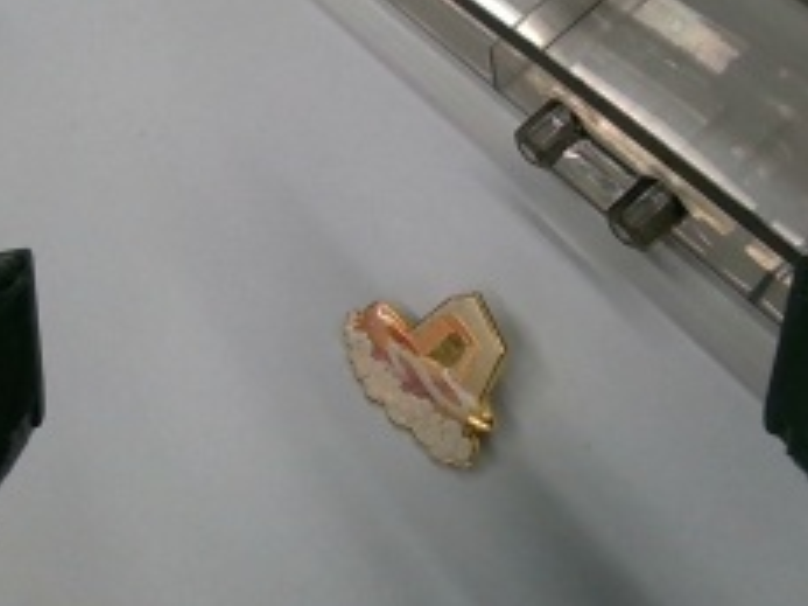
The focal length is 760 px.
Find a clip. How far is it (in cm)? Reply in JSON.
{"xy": [424, 366], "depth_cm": 15.2}
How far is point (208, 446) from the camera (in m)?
0.17
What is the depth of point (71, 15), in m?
0.23
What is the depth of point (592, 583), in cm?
13.5
